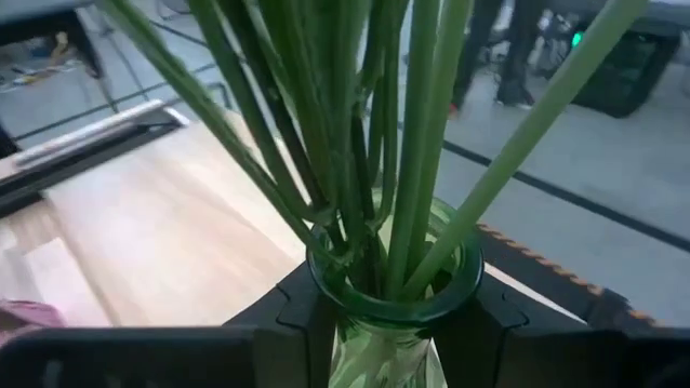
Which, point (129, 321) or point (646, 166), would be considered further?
point (646, 166)

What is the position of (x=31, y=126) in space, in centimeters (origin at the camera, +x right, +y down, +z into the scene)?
(-219.1, -46.9, 244.1)

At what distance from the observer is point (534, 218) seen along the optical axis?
159.5 cm

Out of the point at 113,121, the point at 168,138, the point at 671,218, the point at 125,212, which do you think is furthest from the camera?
the point at 671,218

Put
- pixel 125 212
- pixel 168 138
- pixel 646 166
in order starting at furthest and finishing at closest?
1. pixel 646 166
2. pixel 168 138
3. pixel 125 212

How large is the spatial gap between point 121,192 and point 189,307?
0.496ft

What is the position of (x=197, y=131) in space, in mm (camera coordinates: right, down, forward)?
(-162, -69, 385)

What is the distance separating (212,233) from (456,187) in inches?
66.20

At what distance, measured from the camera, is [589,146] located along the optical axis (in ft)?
6.444

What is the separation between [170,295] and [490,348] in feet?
0.745

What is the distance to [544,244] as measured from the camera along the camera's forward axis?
148.5cm

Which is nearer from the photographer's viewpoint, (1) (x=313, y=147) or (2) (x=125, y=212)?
(1) (x=313, y=147)

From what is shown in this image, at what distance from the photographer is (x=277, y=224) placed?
0.277 metres

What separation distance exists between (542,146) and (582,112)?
1.701ft

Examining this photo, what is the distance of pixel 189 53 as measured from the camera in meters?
3.336

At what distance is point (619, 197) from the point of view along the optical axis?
166.2cm

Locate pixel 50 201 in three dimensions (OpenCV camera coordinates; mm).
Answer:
(-262, 7, 309)

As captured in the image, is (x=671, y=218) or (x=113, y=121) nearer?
(x=113, y=121)

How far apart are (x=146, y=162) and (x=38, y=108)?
317.9cm

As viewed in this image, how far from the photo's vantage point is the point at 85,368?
0.119 feet

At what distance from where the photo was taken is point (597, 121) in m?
2.140

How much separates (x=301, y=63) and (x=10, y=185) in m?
0.703

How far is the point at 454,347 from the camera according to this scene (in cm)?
7.8
